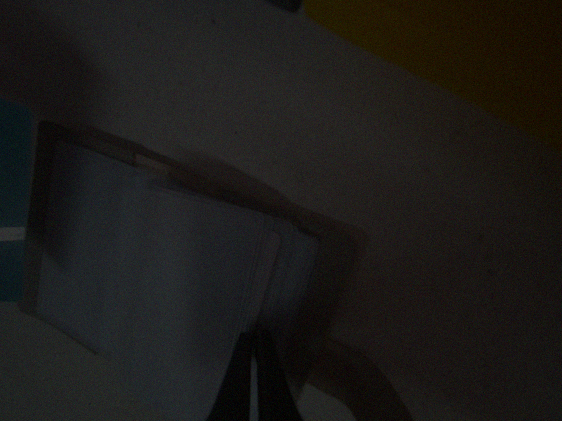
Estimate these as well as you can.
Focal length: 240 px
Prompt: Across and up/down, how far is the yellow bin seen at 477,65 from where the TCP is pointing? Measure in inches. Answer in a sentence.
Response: The offset is 1.7 in to the right and 3.6 in up.

